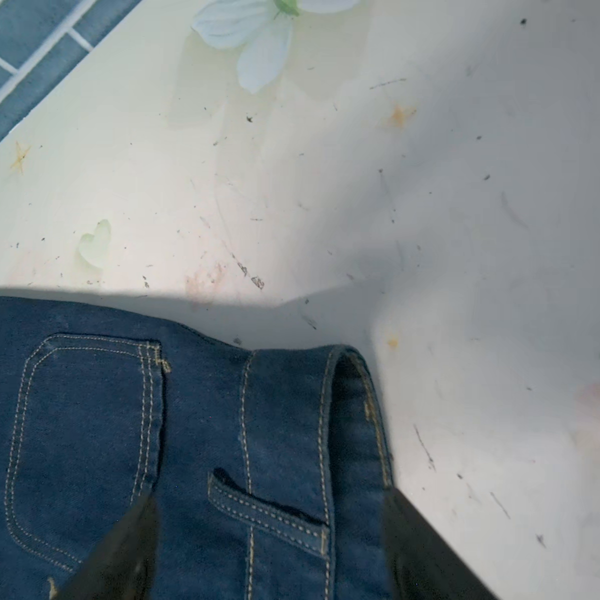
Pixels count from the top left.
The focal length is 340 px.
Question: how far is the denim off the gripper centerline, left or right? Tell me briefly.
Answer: Estimate: 12.6cm to the left.

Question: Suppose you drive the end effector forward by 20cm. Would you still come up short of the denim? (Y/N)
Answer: N.

